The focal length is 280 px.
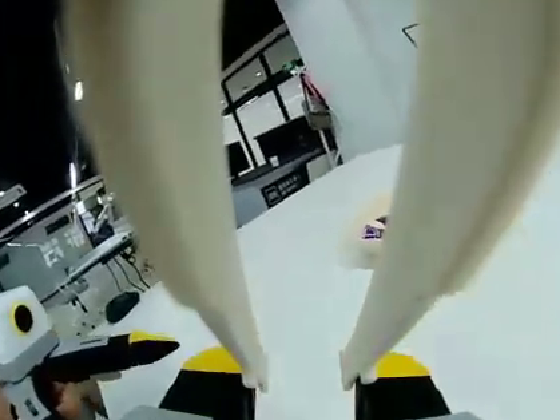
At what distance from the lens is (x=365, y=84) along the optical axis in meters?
2.337

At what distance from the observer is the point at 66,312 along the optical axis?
8.650 feet

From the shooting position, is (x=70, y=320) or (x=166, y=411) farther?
(x=70, y=320)

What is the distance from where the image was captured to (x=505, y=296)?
0.554ft

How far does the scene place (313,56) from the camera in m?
2.519

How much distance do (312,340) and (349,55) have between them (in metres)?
2.656

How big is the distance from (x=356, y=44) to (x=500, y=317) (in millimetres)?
2667

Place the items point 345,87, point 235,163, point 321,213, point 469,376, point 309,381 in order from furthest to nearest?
1. point 235,163
2. point 345,87
3. point 321,213
4. point 309,381
5. point 469,376

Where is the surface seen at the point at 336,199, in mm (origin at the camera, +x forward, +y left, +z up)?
(669, -135, 24)

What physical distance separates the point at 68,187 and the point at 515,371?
5.689m

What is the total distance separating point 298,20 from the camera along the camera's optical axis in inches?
95.65

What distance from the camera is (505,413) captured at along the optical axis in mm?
87

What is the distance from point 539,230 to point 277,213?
64.5cm

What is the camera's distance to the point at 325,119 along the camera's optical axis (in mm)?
2681

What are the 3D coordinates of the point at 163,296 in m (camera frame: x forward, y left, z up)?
(0.517, 0.237, -0.171)

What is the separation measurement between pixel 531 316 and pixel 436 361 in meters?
0.084

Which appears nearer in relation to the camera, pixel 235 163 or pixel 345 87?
pixel 345 87

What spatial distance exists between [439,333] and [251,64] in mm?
4249

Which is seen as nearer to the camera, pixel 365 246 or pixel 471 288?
pixel 471 288

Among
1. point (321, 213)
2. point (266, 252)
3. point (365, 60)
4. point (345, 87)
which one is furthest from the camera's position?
point (345, 87)

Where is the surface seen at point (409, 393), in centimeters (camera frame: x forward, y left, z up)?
(6.4, -3.7, -5.4)

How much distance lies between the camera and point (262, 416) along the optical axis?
17.3cm

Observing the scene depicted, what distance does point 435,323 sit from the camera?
19.1 centimetres
